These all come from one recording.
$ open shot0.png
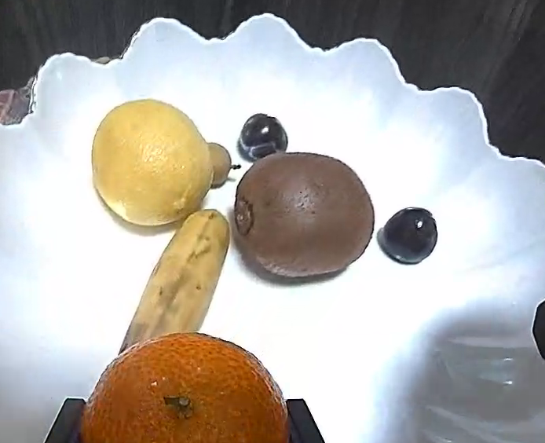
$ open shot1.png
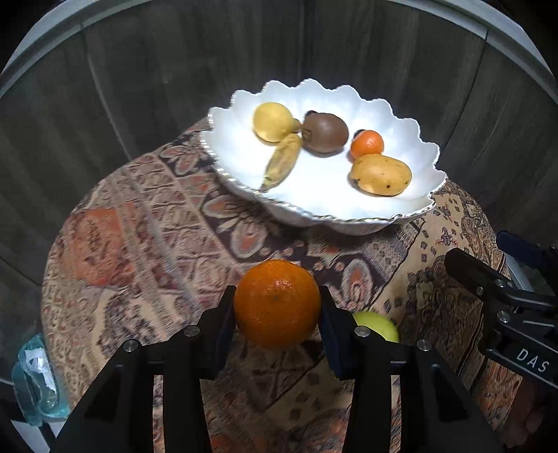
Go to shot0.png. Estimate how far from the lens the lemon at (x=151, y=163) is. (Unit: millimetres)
200mm from the camera.
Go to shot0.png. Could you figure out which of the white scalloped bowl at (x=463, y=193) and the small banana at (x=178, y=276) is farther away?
The white scalloped bowl is the more distant one.
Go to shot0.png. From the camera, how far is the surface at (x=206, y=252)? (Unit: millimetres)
The camera is 194mm from the surface at (x=206, y=252).
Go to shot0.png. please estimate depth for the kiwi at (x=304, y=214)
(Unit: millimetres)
Estimated at 200mm.
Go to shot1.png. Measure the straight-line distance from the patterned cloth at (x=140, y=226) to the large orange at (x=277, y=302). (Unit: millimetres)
That's roughly 205mm.
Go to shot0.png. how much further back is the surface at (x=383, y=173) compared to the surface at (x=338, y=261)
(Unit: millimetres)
Looks like 62mm.
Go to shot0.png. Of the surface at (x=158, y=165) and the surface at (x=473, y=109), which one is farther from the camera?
My answer is the surface at (x=473, y=109).
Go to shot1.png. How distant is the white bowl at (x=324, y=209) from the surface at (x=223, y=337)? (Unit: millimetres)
Straight line: 173mm.
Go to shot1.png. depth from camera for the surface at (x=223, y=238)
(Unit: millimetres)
The camera is 207mm from the surface at (x=223, y=238).
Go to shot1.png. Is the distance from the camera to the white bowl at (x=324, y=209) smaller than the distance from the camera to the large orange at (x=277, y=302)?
no
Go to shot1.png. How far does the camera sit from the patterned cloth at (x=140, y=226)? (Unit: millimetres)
Somewhere near 212mm.
